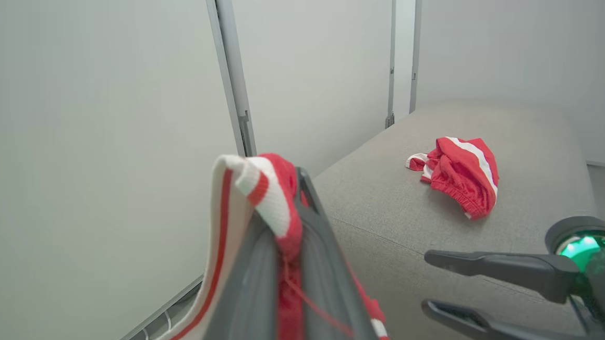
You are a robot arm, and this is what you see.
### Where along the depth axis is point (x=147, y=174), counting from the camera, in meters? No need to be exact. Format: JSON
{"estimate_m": 0.57}

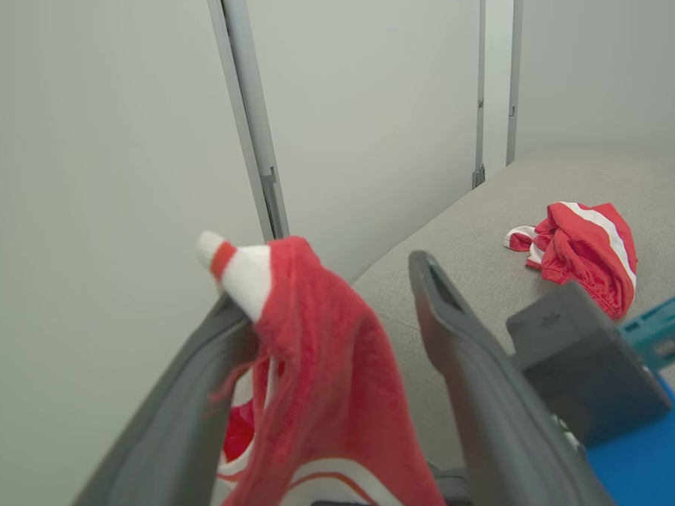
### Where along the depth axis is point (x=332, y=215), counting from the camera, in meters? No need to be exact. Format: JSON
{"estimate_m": 0.93}

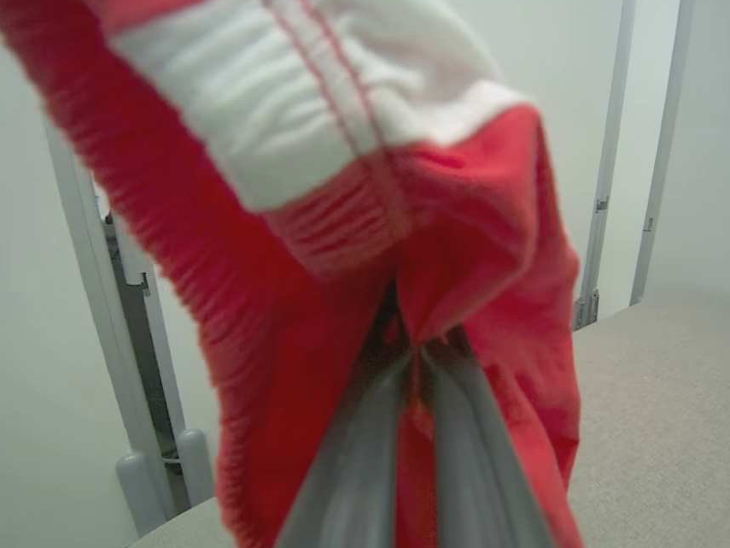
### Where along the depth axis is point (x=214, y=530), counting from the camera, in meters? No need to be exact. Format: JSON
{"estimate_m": 0.39}

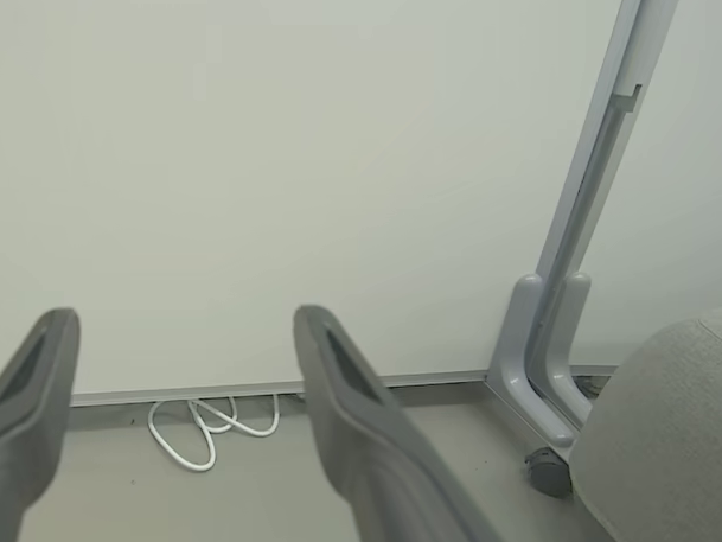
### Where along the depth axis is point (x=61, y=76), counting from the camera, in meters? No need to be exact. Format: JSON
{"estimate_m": 0.54}

